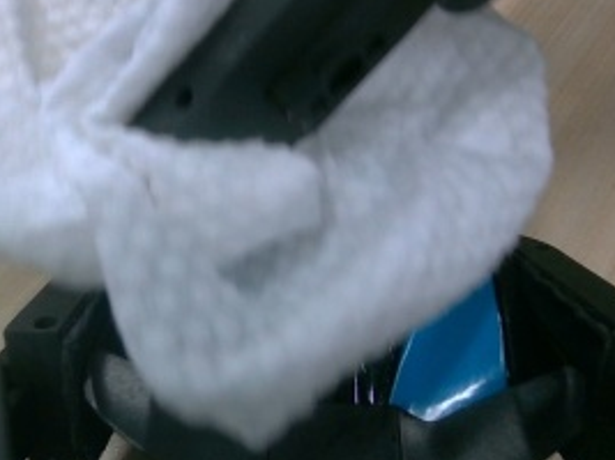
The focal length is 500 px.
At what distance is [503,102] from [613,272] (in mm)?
78

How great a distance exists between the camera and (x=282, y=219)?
61 millimetres

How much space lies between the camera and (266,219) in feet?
0.199

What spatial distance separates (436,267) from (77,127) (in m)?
0.050

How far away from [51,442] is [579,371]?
6.9cm

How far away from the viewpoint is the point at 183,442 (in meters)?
0.059

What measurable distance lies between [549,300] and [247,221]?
47 mm

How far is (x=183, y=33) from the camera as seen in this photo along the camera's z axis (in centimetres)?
6.2

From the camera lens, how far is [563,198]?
0.427 ft

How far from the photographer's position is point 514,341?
0.074 metres

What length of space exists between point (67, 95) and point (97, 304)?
0.030 meters

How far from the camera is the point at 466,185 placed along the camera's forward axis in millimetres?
62

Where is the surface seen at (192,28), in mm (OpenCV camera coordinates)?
(-15, -25, 62)

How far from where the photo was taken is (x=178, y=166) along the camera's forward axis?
0.061 metres

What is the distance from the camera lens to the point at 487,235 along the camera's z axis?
2.40 inches

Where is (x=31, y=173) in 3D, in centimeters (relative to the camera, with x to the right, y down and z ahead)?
(-3.7, -0.8, 6.4)

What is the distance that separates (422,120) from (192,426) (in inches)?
1.88

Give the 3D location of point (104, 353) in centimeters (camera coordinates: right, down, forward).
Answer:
(-2.7, 1.7, 6.5)
